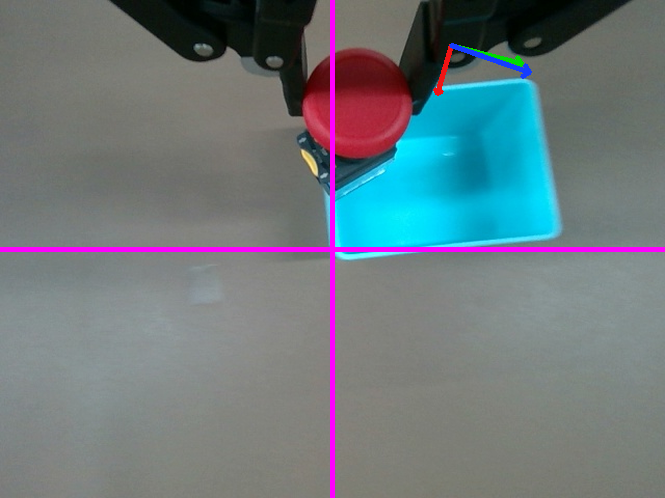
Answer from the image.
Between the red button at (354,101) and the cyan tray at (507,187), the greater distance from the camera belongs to the cyan tray.
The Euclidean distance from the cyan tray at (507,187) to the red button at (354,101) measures 20.4 cm.
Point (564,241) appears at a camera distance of 32.0 cm.
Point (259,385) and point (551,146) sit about 30.4 cm from each other.
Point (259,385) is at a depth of 30.8 cm.
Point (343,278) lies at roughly 31.7 cm from the camera.
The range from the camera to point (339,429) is 30.4 cm.
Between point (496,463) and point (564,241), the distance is 18.0 cm.
